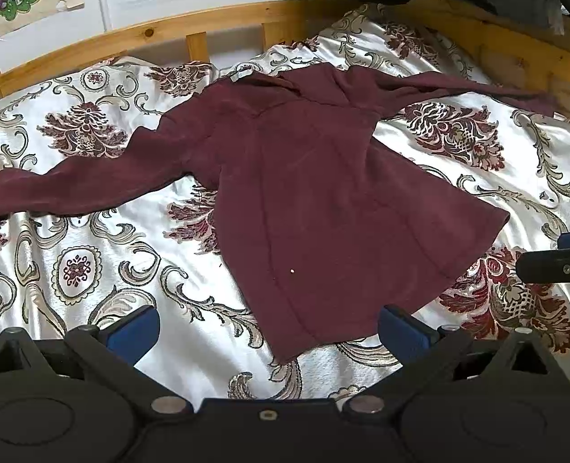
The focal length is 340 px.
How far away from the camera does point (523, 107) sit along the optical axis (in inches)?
18.64

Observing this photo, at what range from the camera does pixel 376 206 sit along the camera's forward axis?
36.3 cm

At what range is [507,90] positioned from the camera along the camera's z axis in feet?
1.638

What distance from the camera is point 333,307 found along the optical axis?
275 mm

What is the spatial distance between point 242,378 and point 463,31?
0.796 m

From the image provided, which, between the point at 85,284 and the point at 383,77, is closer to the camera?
the point at 85,284

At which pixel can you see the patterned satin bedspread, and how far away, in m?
(39,276), 0.270 m

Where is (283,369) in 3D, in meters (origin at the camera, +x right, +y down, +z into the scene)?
(0.000, 0.102, 0.236)

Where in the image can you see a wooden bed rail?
[184, 28]

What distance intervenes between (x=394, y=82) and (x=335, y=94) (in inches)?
4.67

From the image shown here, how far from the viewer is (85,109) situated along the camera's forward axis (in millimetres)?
509

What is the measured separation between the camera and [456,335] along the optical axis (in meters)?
0.091

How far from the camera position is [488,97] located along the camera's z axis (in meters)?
0.465

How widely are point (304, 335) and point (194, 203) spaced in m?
0.231

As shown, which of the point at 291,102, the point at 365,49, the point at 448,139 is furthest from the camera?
the point at 365,49

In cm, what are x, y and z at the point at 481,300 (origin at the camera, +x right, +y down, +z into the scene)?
(18.8, 6.6, 27.8)

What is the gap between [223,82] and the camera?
0.596m

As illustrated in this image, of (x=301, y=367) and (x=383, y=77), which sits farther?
(x=383, y=77)

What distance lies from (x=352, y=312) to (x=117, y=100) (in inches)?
22.86
